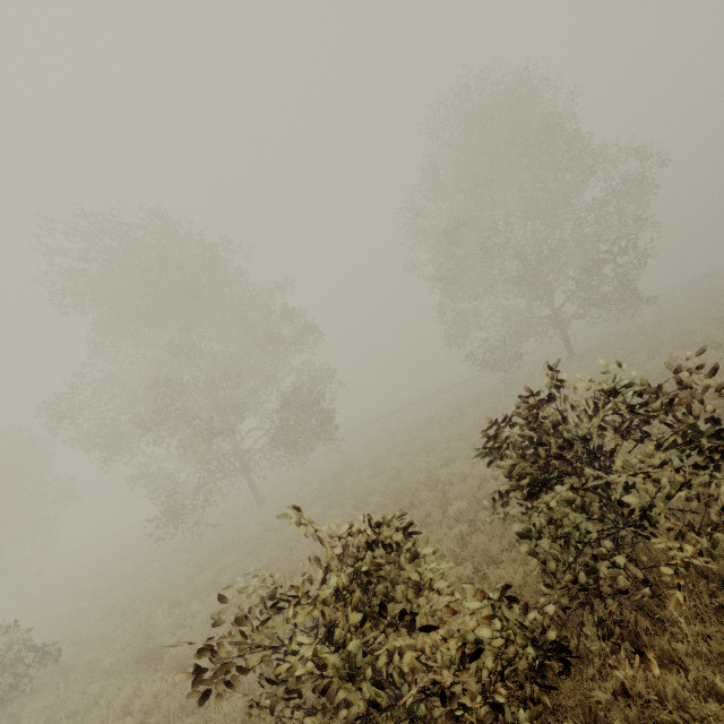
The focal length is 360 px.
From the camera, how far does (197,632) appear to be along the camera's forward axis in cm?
789

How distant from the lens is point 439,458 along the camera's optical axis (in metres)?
15.0

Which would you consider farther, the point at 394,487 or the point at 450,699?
the point at 394,487

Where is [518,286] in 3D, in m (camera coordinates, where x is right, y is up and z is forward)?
(9.49, 4.56, 21.92)

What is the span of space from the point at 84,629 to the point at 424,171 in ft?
90.0

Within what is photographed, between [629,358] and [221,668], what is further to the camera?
[629,358]

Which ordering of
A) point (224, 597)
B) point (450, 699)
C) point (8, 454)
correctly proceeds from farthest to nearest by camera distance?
1. point (8, 454)
2. point (224, 597)
3. point (450, 699)

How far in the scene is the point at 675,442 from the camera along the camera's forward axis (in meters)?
4.09

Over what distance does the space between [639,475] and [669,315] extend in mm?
30382

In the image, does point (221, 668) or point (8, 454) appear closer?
point (221, 668)

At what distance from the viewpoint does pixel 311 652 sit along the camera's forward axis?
270 cm

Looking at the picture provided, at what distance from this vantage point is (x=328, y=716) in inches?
96.6

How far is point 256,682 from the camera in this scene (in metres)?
5.89

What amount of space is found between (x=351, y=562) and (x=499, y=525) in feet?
16.0

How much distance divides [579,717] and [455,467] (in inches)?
321

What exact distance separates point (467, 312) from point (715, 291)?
18590 mm

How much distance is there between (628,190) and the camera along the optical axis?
809 inches

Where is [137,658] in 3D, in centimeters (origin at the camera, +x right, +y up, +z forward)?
(-530, -700, 854)

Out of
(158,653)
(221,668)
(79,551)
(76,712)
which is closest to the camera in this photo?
(221,668)

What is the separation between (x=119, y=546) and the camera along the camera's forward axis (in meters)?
27.2

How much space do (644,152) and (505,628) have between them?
26387 mm

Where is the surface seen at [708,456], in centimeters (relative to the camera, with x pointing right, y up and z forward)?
(362, -99, 378)

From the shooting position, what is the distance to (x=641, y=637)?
3.95 metres
